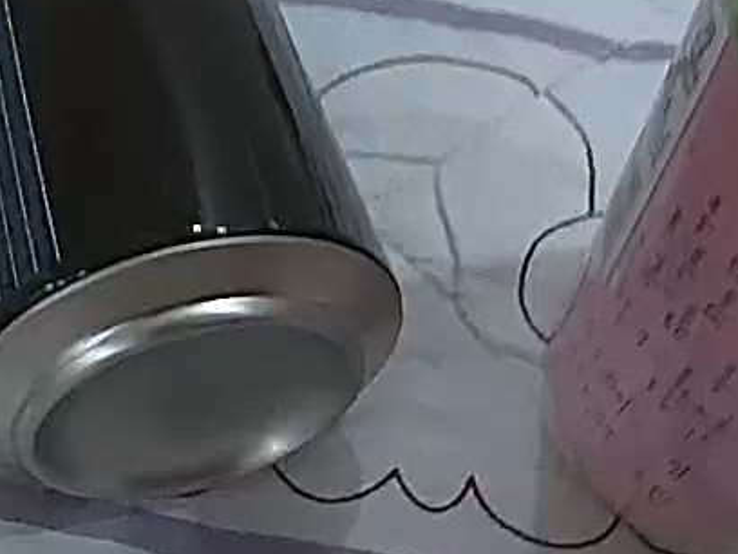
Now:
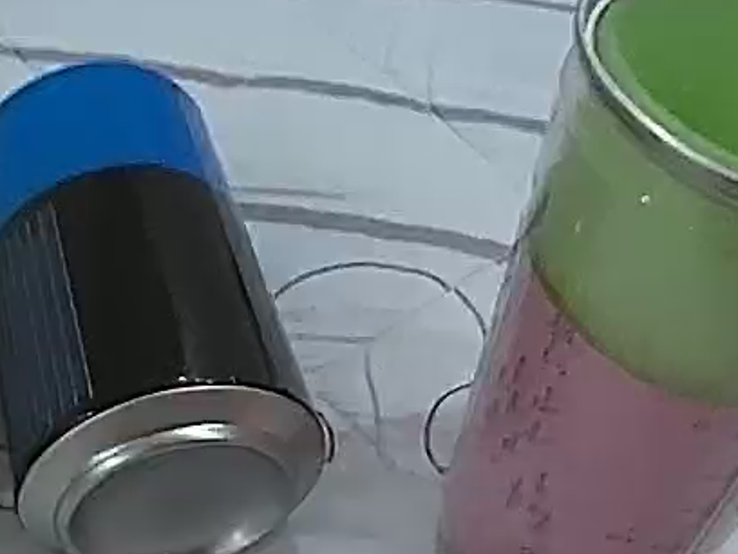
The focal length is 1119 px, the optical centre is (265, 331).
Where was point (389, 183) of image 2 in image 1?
out of view
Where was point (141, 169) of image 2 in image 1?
out of view
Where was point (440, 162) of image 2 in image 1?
out of view
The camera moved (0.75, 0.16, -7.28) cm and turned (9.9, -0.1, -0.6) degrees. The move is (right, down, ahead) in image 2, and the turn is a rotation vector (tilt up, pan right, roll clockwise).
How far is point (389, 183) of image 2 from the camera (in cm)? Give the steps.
In image 1: out of view, so can't triangulate
Depth ≈ 33.0 cm
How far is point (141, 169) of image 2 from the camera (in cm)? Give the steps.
In image 1: out of view, so can't triangulate
Depth ≈ 24.6 cm
